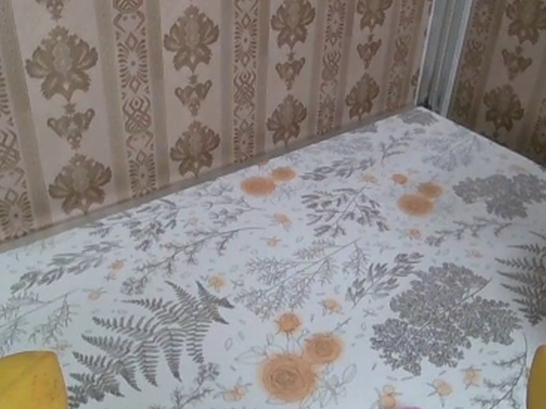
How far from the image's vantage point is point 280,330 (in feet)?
1.646

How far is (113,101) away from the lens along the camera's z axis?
0.603m

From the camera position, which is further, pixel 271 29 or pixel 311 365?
pixel 271 29

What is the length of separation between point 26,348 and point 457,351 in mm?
352

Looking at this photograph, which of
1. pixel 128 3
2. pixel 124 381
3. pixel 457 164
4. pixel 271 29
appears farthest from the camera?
pixel 457 164

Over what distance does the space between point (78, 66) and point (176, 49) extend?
0.354ft

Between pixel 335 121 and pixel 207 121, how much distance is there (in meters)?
0.223

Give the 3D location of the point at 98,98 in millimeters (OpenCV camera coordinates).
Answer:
(-178, -109, 591)

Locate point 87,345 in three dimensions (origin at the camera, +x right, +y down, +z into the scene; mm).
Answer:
(-150, 113, 479)

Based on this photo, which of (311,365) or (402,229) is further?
(402,229)

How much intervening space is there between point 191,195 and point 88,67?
0.586 ft

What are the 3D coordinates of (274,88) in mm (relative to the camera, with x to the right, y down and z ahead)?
(2, -149, 733)

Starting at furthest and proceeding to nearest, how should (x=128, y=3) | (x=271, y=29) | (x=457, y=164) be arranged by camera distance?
1. (x=457, y=164)
2. (x=271, y=29)
3. (x=128, y=3)

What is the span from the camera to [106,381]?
452 millimetres

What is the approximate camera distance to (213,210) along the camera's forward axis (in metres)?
0.636

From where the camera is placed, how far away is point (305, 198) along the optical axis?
0.663 meters

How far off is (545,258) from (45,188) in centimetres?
52.3

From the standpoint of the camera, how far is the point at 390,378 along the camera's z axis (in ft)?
1.530

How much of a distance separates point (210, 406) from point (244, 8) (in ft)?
1.388

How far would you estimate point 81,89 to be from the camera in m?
0.575

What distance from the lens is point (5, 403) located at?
0.079m

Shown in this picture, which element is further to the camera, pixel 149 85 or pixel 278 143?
pixel 278 143

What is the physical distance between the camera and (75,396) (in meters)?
0.440
